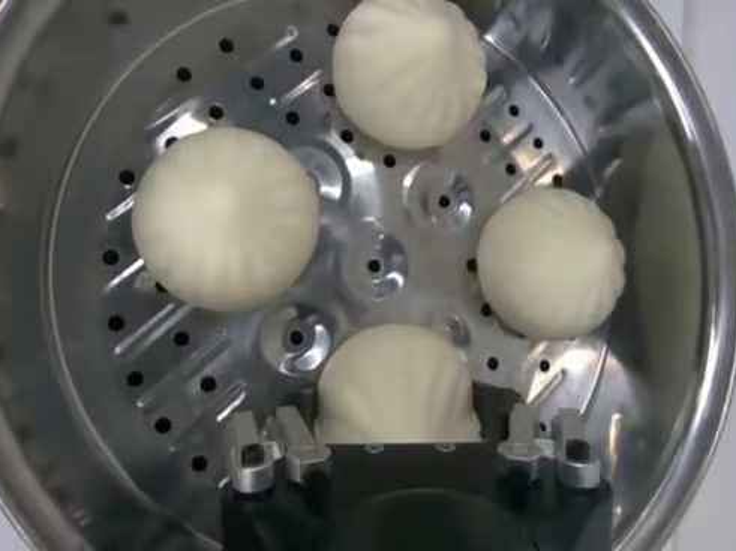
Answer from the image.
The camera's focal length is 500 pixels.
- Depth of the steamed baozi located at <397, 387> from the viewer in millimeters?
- 226mm.
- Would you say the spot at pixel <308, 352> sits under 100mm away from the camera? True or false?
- False.
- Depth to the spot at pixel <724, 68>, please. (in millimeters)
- 467mm.
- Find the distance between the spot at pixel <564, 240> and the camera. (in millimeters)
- 219mm.
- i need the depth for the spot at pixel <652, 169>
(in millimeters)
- 242mm.
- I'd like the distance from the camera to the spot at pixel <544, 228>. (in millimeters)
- 222mm.
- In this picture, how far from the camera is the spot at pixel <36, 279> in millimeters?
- 188mm.
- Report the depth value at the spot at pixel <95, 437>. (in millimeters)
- 196mm.
